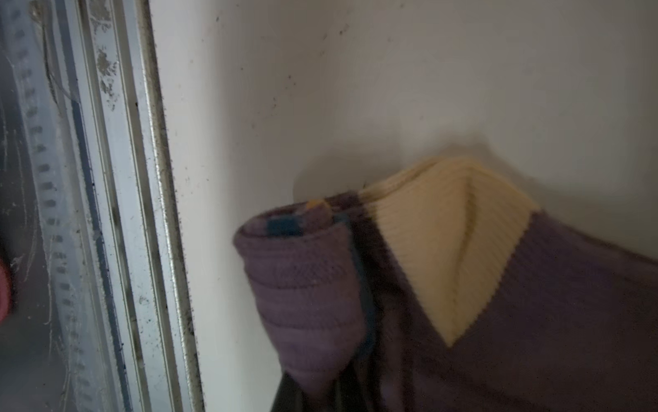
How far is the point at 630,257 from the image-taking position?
7.2cm

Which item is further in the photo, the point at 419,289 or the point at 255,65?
the point at 255,65

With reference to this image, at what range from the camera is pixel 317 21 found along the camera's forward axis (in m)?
0.100

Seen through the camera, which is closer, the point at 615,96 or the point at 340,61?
the point at 615,96

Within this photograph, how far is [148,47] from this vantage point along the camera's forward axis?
0.134 m

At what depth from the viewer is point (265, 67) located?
0.110m

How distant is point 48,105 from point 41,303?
5.44 inches

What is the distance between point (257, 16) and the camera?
0.358 feet

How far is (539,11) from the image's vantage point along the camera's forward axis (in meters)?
0.077

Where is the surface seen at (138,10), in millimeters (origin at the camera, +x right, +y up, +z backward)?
(-92, 89, -133)

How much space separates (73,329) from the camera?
0.186m

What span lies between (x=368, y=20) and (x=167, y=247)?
13.5cm

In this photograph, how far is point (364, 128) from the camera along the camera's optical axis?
0.098m

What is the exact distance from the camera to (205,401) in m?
0.148

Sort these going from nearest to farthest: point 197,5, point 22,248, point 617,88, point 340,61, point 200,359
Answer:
point 617,88 < point 340,61 < point 197,5 < point 200,359 < point 22,248

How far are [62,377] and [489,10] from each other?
32.6 centimetres

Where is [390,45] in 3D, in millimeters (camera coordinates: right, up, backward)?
(19, 48, -91)

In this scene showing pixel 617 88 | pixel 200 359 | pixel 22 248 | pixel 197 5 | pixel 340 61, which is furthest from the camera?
pixel 22 248

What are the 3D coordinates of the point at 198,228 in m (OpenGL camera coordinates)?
(-0.065, -0.011, -0.135)

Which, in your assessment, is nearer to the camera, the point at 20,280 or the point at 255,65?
the point at 255,65

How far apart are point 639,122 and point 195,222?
0.157 m

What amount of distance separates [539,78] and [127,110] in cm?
17.5

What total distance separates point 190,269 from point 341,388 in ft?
0.331
